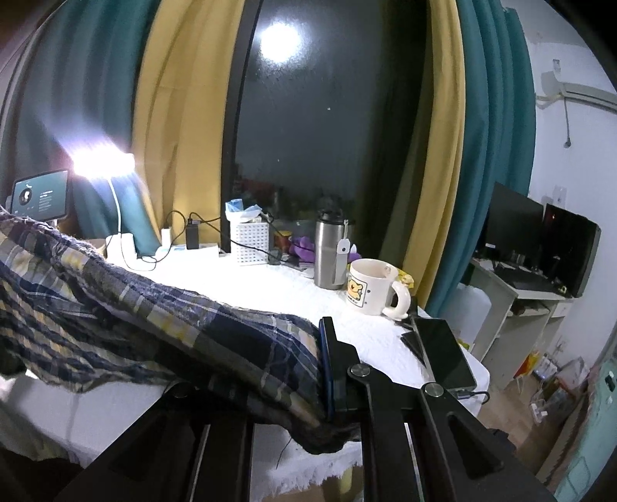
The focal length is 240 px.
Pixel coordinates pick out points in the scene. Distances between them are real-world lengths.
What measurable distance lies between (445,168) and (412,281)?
0.426 metres

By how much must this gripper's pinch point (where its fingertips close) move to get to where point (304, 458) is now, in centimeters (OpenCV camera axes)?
(-0.3, 16.2, 5.6)

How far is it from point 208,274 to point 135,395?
0.369 metres

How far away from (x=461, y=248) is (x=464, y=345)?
1.534ft

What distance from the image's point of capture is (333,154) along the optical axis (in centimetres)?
69.6

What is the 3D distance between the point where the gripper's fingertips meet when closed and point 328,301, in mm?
358

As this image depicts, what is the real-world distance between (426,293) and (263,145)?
729 millimetres

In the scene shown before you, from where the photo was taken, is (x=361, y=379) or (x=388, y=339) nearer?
(x=361, y=379)

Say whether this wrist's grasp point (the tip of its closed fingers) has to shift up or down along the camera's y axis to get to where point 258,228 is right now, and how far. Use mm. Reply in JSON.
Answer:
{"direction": "up", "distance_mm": 127}

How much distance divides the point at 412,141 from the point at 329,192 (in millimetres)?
345

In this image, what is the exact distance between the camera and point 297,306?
0.458m

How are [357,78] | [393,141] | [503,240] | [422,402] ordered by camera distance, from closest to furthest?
1. [422,402]
2. [357,78]
3. [393,141]
4. [503,240]

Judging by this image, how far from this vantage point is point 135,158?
16.60 inches

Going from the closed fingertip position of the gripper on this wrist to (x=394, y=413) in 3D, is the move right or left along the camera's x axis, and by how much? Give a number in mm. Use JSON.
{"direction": "right", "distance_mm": 26}

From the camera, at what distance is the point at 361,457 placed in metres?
0.186

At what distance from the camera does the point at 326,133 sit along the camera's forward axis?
2.174 ft

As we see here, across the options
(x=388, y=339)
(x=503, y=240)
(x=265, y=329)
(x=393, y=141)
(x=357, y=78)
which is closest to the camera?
(x=265, y=329)

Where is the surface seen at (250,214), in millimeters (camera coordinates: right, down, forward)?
(-137, -123, 564)

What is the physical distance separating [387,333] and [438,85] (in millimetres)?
757

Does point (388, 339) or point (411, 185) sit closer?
point (388, 339)

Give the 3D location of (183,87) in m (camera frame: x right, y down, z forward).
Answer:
(-0.319, -0.463, 0.428)

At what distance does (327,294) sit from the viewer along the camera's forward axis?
1.669ft

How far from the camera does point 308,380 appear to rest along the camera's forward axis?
7.9 centimetres

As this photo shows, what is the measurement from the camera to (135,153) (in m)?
0.418

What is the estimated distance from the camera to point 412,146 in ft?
2.211

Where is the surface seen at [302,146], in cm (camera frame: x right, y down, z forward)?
(-1.2, -35.7, 66.0)
